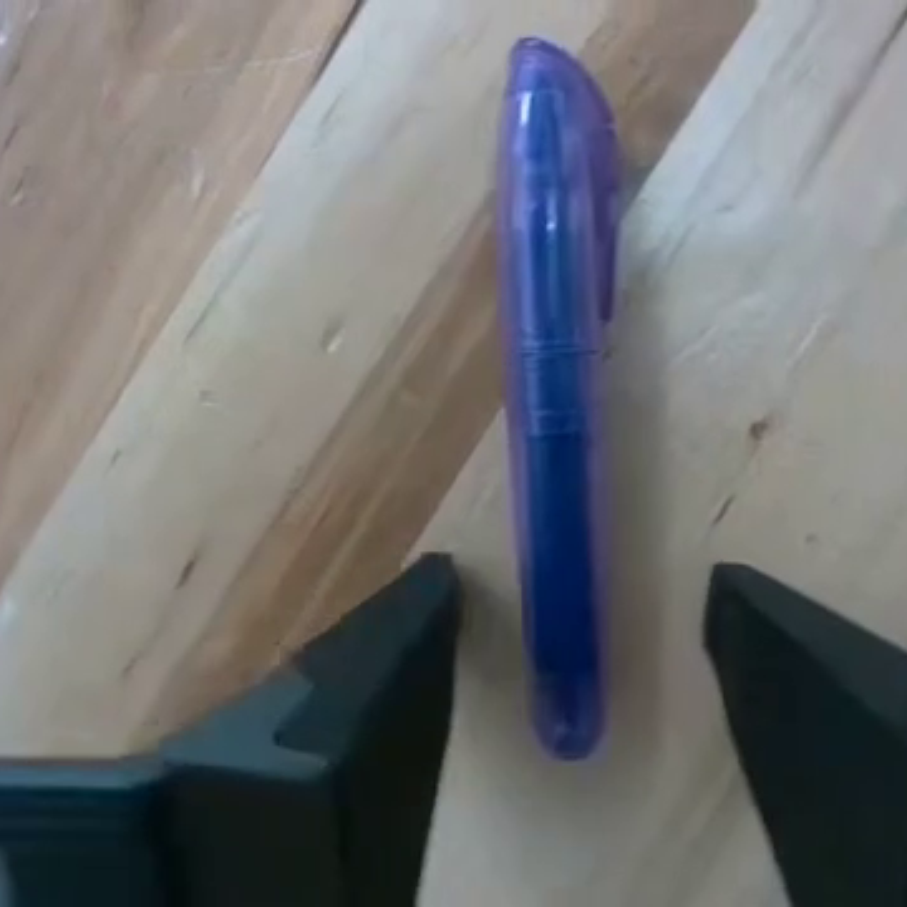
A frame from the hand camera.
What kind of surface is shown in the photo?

It is a wooden surface made of light and darker brown boards.

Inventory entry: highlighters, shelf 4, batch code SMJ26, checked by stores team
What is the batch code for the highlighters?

SMJ26

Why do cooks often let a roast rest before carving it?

Resting helps the meat hold on to more of its juices when it is cut.

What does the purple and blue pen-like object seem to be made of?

It seems to be made of partly see-through plastic.

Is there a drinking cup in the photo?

No, there isn't.

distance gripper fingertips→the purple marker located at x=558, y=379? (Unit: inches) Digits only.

1.6

